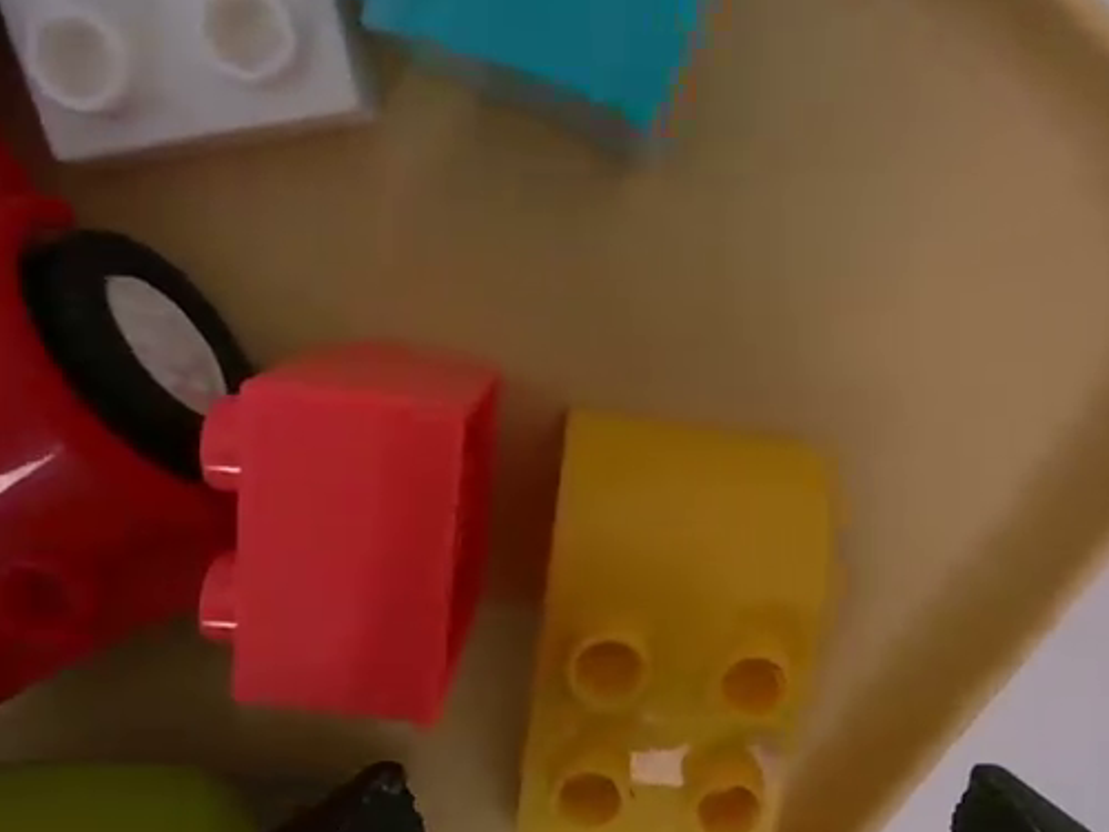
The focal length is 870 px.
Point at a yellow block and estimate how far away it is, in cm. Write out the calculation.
Pixel: (706, 518)
Endpoints: (539, 638), (809, 675)
Span in pixels = √((809 - 539)² + (675 - 638)²) = 273 px
True span ≈ 3.0 cm
Depth = focal length · true span / span in pixels = 870 · 3.0 / 273 = 9.6 cm
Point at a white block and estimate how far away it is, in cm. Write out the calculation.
Pixel: (287, 98)
Endpoints: (21, 63), (341, 14)
Span in pixels = √((341 - 21)² + (63 - 14)²) = 324 px
True span ≈ 3.1 cm
Depth = focal length · true span / span in pixels = 870 · 3.1 / 324 = 8.3 cm
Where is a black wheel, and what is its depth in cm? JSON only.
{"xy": [163, 345], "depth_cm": 8.6}
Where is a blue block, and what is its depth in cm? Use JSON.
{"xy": [540, 23], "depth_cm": 7.5}
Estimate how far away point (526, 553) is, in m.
0.115
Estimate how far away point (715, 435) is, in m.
0.108
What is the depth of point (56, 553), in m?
0.080
